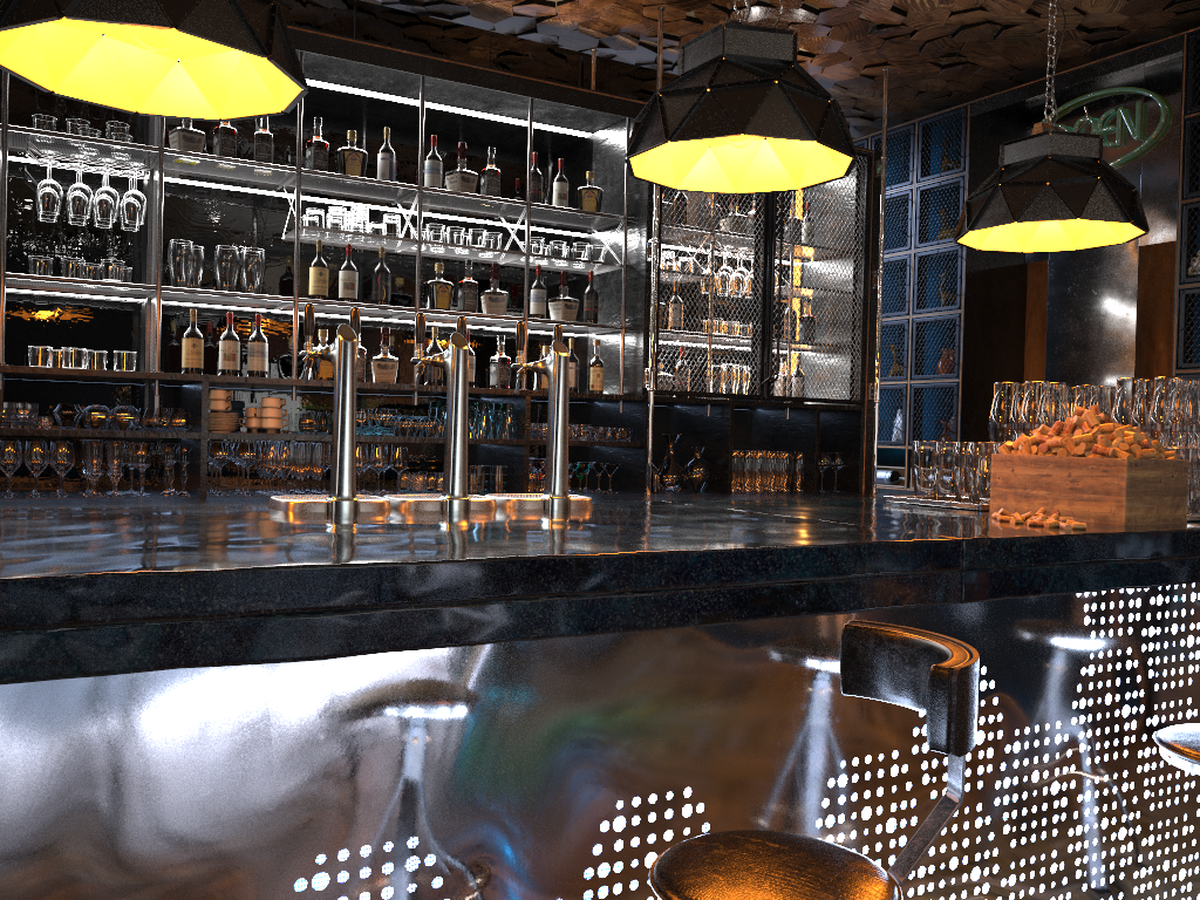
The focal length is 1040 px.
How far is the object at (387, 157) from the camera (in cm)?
496.1
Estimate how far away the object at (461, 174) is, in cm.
512.5
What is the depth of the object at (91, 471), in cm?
435.0
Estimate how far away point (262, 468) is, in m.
4.717
